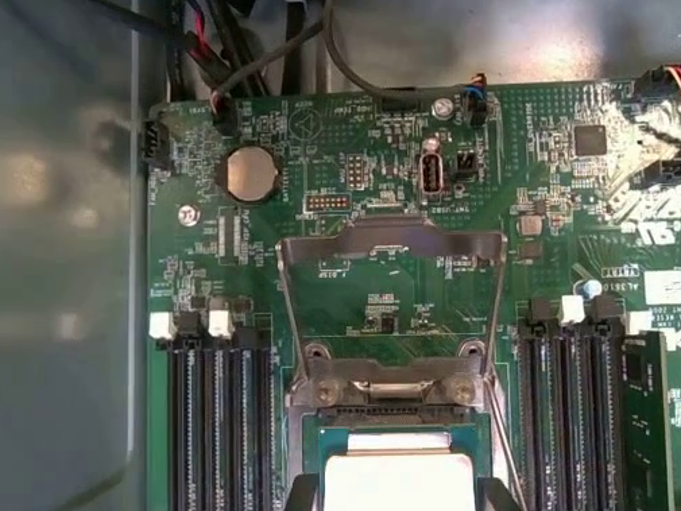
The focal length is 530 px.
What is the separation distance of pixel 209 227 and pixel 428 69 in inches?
4.19

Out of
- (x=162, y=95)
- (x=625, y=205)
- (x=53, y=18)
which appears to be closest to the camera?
(x=53, y=18)

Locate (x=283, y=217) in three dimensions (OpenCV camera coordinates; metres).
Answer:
(-0.021, -0.014, 0.199)

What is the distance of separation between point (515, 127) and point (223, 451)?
15.8cm

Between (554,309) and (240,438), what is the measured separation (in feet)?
0.39

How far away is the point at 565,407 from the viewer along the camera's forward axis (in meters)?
0.18

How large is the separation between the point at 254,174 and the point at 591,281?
0.12m

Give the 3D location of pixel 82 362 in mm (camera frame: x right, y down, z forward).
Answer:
(-80, 33, 164)

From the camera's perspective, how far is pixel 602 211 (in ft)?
0.61

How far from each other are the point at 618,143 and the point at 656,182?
0.063ft

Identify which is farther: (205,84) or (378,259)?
(205,84)

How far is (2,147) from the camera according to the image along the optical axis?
0.447 feet

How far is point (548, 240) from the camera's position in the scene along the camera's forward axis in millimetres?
188

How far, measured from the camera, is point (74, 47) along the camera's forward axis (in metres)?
0.17

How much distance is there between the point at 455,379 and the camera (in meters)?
0.18

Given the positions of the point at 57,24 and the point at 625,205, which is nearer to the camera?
the point at 57,24

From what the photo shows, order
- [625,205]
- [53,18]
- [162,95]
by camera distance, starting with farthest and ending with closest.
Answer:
1. [162,95]
2. [625,205]
3. [53,18]

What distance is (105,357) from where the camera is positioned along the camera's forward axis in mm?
177

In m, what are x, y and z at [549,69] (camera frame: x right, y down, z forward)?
(0.082, -0.073, 0.209)

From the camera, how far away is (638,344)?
0.535 feet

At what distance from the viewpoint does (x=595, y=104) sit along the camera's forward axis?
0.19 metres

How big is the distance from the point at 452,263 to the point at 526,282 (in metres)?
0.03

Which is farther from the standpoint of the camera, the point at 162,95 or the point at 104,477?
the point at 162,95
